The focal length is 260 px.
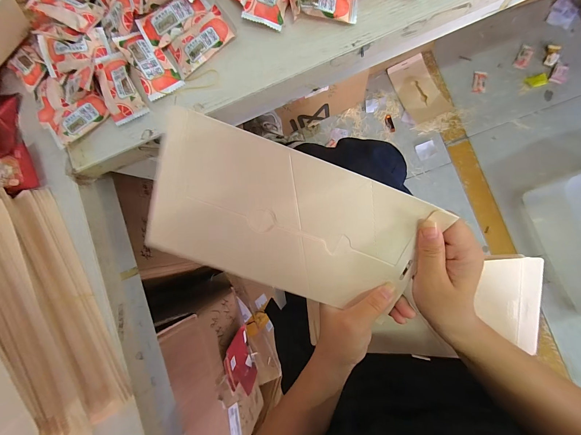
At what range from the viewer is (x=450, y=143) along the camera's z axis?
2.921ft

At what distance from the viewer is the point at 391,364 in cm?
34.3

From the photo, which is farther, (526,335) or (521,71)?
(521,71)

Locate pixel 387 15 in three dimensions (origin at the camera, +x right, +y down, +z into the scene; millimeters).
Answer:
(90, -187, 236)

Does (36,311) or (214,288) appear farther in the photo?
(214,288)

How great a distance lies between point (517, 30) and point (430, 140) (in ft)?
1.470

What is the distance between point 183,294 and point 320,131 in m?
0.722

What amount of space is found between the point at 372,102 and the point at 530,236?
2.266 ft

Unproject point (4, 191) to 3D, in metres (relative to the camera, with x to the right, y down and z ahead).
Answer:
(-0.311, -0.028, 0.279)

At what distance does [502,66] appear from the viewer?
0.857 m

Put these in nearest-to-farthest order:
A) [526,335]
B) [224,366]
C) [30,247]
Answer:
[30,247] → [526,335] → [224,366]

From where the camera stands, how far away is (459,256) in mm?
205

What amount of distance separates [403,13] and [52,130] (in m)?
0.376

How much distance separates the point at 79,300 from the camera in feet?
0.891

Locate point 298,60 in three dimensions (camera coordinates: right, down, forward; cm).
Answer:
(0.8, -15.6, 25.3)

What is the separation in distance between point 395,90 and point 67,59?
3.107ft

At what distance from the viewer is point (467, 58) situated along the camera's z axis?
892 mm

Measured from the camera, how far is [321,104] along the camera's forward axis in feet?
2.771

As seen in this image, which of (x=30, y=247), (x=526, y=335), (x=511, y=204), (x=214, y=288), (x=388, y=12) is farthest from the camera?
(x=511, y=204)

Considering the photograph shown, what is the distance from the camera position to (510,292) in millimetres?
291

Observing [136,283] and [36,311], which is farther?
[136,283]

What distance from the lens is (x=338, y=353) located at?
0.236 metres

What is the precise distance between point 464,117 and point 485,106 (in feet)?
0.241
